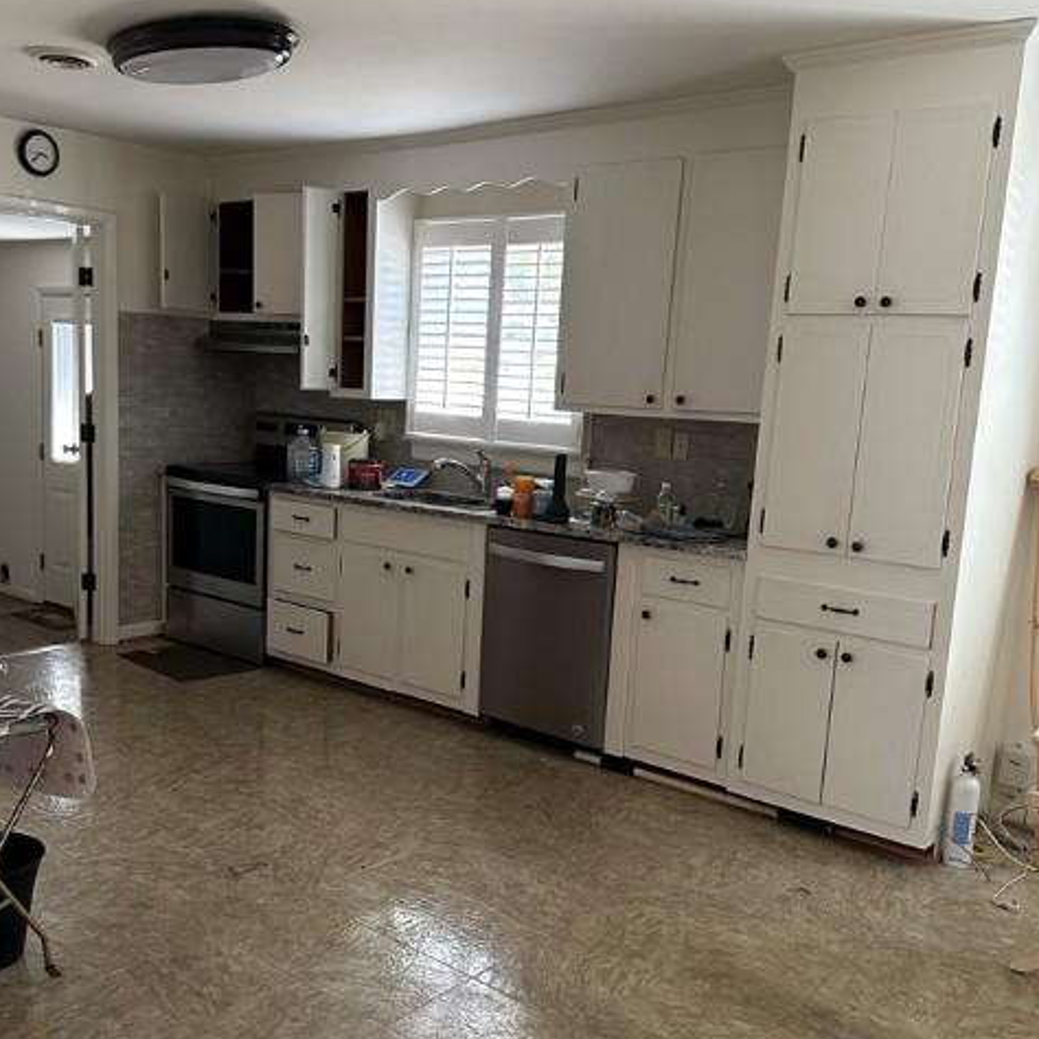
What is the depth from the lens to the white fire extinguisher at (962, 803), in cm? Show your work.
Edge pixels: (969, 752), (956, 867)
Actual size across the view ≈ 38.1 cm
Apparent size = √((969 - 956)² + (867 - 752)²) = 116 px
Focal length ≈ 1120 px
Depth = focal length × actual size / apparent size = 1120 × 38.1 / 116 = 367.9 cm
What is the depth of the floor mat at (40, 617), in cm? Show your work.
Edge pixels: (12, 612), (76, 622)
Actual size across the view ≈ 38.0 cm
Apparent size = √((76 - 12)² + (622 - 612)²) = 65 px
Depth = focal length × actual size / apparent size = 1120 × 38.0 / 65 = 654.8 cm
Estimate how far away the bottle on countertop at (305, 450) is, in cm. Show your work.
Edge pixels: (303, 424), (303, 484)
Actual size across the view ≈ 30.2 cm
Apparent size = 484 - 424 = 60 px
Depth = focal length × actual size / apparent size = 1120 × 30.2 / 60 = 563.7 cm
